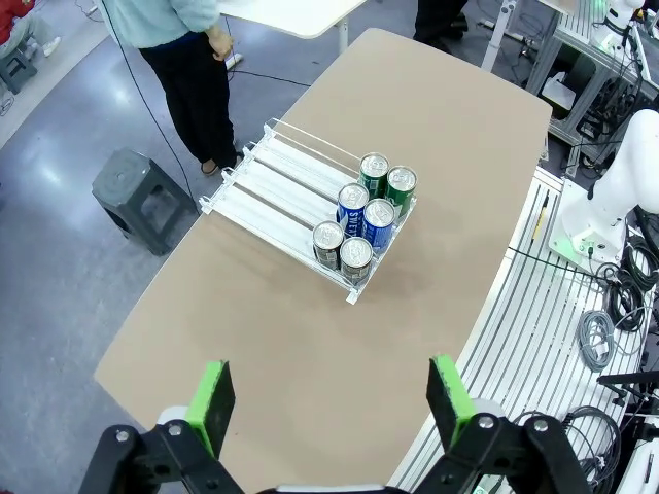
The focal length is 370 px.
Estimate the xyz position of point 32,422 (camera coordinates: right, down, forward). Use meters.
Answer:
(-1.608, 0.927, 1.356)

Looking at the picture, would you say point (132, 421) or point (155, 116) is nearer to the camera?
point (132, 421)

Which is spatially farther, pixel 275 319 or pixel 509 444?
pixel 275 319

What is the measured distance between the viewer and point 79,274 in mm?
1676

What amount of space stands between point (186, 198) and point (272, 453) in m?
1.41

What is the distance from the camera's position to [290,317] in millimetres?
679

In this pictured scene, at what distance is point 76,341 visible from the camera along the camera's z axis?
154.1cm

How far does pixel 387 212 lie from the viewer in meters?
0.59

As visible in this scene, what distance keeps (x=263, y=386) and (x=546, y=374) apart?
642mm

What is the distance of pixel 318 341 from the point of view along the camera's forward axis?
662mm

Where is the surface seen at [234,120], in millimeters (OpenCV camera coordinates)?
(-562, -747, 2006)

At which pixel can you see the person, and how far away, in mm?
[191,93], 1227 mm

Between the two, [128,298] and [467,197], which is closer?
[467,197]

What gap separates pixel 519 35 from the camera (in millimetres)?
2290

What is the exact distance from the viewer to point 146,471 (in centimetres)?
8.4

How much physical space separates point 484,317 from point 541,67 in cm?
146.2

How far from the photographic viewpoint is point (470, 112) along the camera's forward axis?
2.792ft

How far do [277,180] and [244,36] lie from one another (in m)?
2.11
